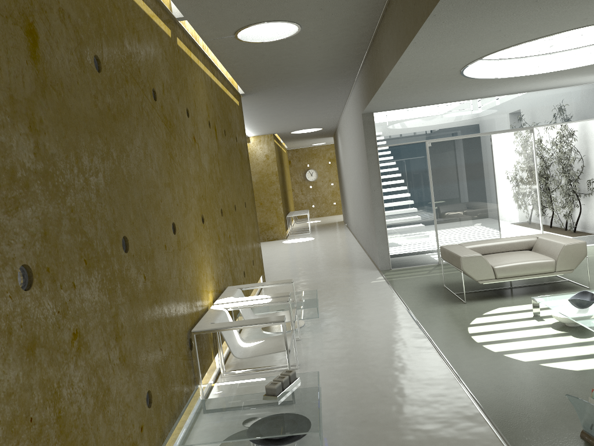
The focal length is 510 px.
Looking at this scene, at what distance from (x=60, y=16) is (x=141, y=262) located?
140 centimetres

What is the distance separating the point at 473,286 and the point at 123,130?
536 cm

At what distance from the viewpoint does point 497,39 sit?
14.9 ft

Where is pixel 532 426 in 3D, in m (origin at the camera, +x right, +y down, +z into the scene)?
(1.45, 1.26, 3.18)

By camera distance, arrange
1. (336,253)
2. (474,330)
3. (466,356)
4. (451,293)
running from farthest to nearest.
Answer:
(336,253), (451,293), (474,330), (466,356)

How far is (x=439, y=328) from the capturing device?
17.4 ft

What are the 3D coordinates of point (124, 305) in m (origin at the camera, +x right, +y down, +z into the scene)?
(-0.93, 0.44, 2.76)

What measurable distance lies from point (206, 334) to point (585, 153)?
786 cm

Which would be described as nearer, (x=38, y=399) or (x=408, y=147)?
(x=38, y=399)

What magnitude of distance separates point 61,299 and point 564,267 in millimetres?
5698

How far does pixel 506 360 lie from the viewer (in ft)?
14.0

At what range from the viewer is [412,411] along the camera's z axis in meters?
3.58

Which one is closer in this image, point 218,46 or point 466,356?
point 466,356

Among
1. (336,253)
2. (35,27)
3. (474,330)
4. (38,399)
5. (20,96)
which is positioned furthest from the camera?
(336,253)

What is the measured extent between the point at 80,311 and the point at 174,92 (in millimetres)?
2625

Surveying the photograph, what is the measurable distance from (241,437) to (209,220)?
105 inches

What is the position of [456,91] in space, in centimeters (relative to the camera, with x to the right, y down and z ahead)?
(231, -191, 747)

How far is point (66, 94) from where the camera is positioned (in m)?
2.39

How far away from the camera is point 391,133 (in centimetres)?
872

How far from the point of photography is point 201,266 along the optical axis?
4.59 meters

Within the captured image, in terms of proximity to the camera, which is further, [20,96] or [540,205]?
[540,205]

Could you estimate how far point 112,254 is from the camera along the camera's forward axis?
2.69 metres

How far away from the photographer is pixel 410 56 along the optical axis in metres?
4.78
